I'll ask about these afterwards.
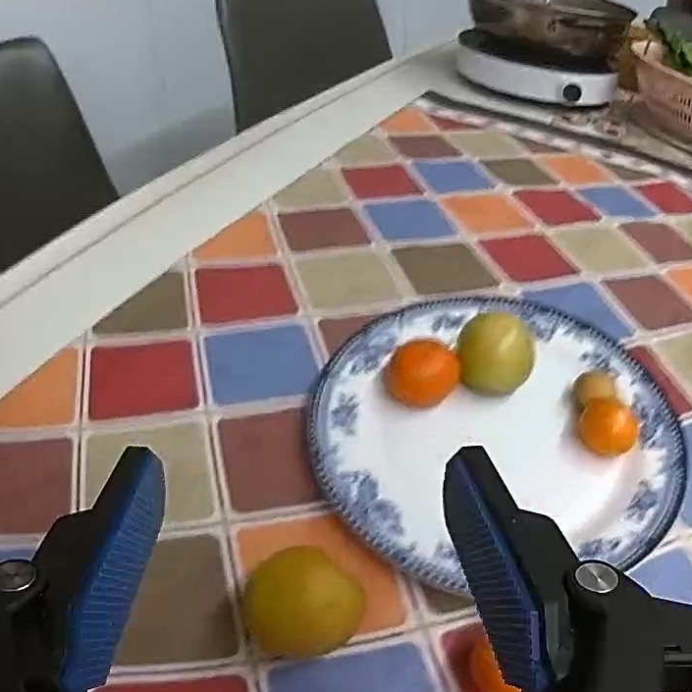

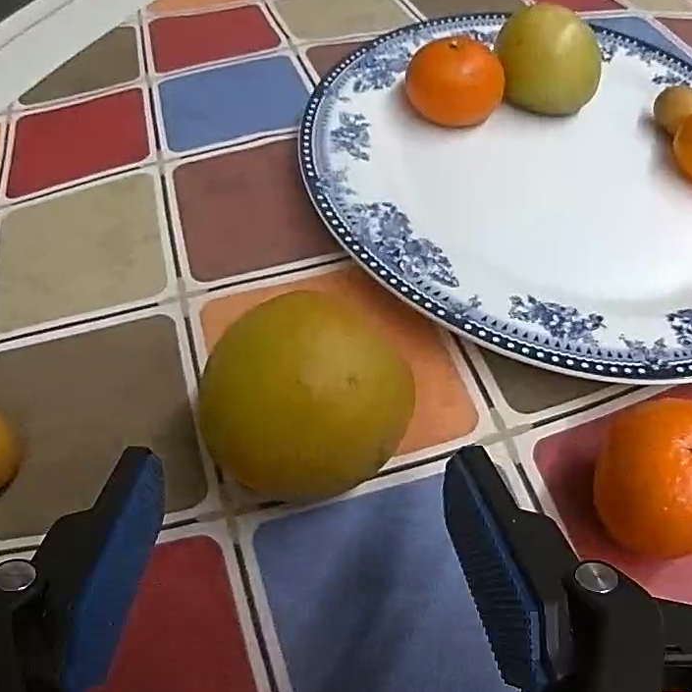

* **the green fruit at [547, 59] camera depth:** 0.216 m
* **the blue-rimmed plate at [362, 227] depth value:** 0.190 m
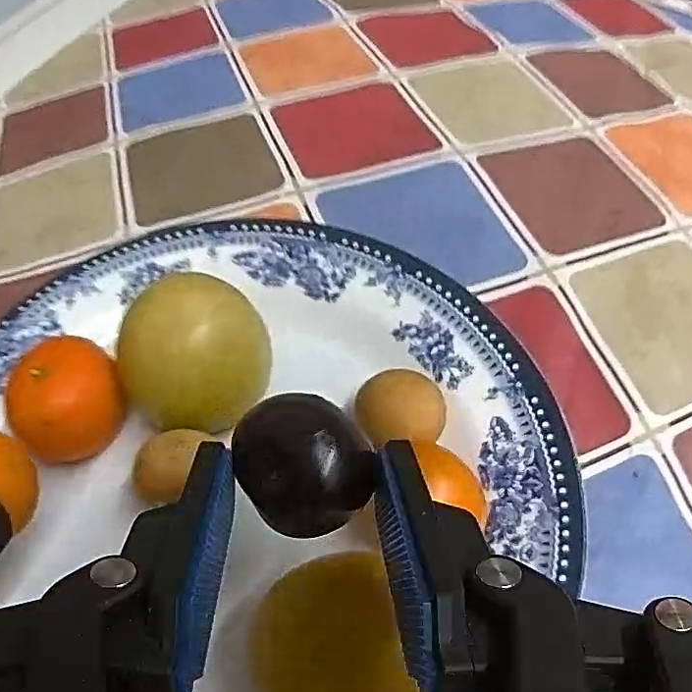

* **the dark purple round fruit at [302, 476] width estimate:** 0.026 m
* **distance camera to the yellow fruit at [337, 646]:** 0.109 m
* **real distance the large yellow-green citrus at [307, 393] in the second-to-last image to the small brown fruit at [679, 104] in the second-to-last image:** 0.212 m
